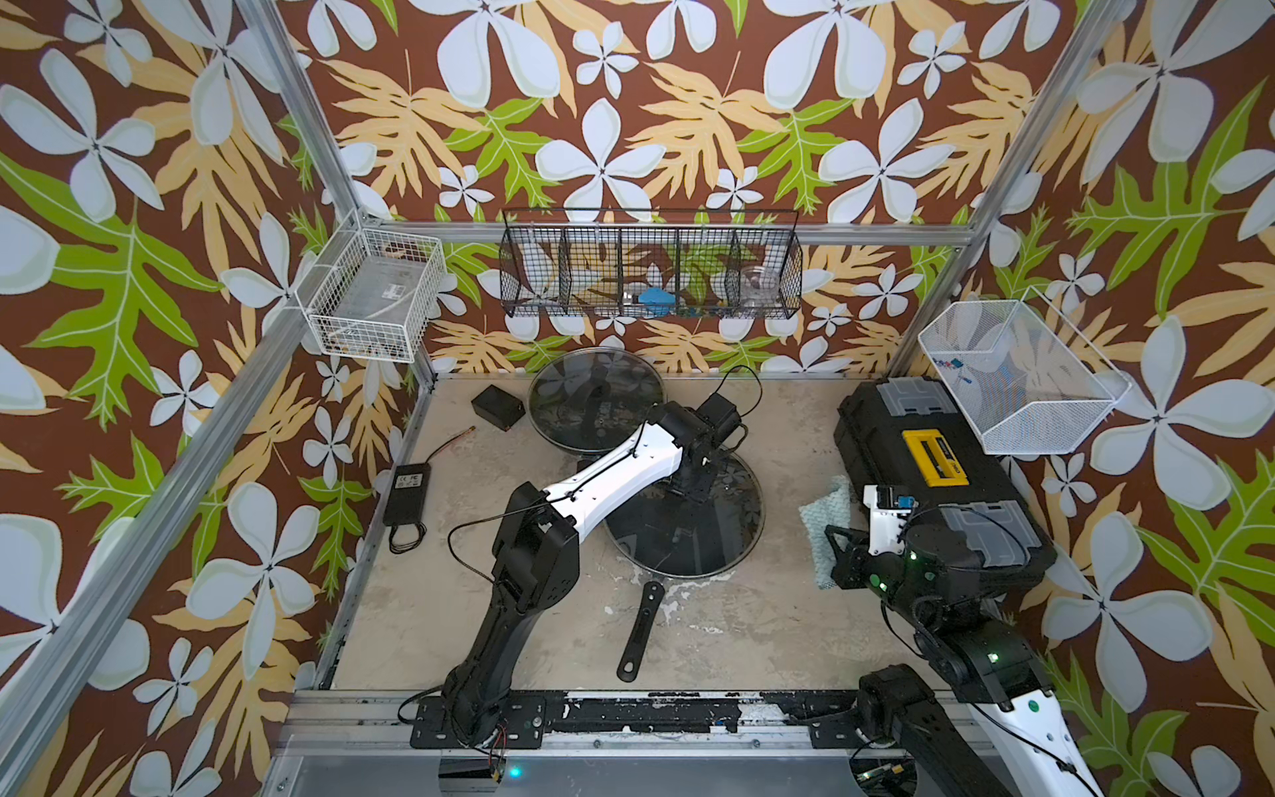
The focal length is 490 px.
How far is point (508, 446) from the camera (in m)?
1.100
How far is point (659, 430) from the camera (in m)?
0.624
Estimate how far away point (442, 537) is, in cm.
96.6
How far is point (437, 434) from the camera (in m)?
1.127
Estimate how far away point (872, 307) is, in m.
1.116
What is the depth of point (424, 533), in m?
0.959
